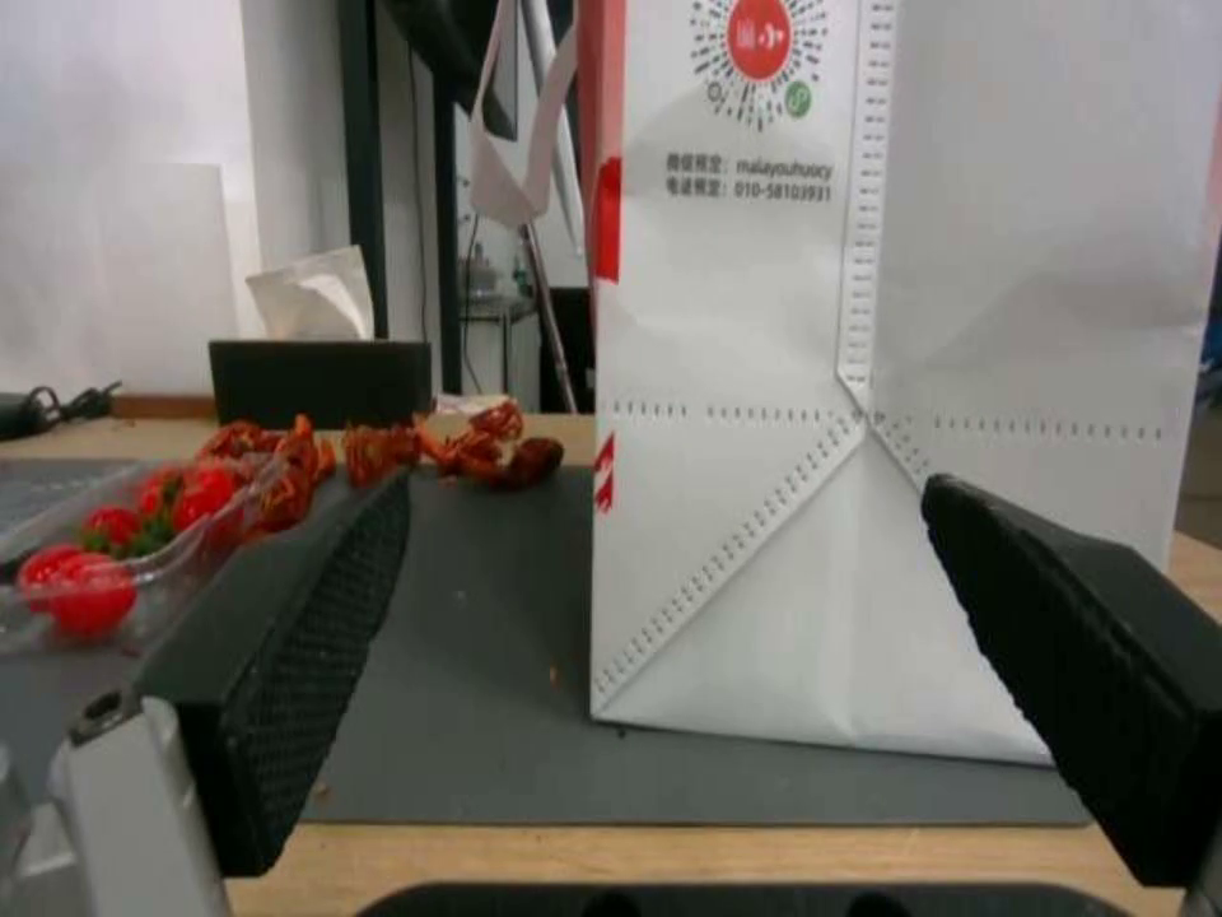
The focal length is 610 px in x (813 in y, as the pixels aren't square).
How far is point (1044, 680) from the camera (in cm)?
9.1
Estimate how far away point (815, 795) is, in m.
0.222
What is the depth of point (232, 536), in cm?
38.5
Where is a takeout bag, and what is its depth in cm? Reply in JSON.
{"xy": [891, 382], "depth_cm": 22.0}
